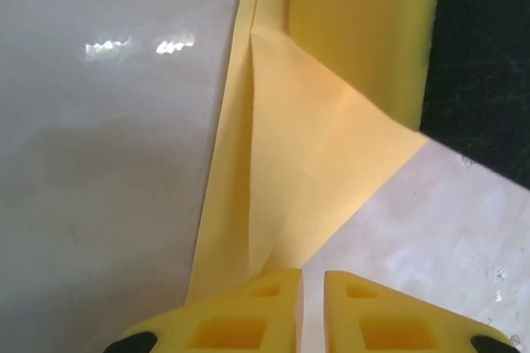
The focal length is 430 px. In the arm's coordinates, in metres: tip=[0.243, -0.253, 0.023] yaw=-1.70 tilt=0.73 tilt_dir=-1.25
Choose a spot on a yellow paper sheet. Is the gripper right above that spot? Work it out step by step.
Yellow paper sheet: at (305, 150)
Where the gripper would land: (287, 271)
Error right in the picture ≈ 0.005 m
Error up in the picture ≈ 0.029 m
Picture right, in the arm's axes = (cos(yaw), sin(yaw)) = (cos(-1.70), sin(-1.70)) = (-0.129, -0.992)
Picture up, in the arm's axes = (-sin(yaw), cos(yaw)) = (0.992, -0.129)
Move = error right × picture right + error up × picture up = 0.005 × (-0.129, -0.992) + 0.029 × (0.992, -0.129) = (0.028, -0.009) m
New position = tip + move = (0.243, -0.253) + (0.028, -0.009) = (0.271, -0.262) m
Distance to move = √(0.028² + (-0.009)²) = 0.029 m
Lined up (within 0.02 m)? 0.029 ≥ 0.02, so no
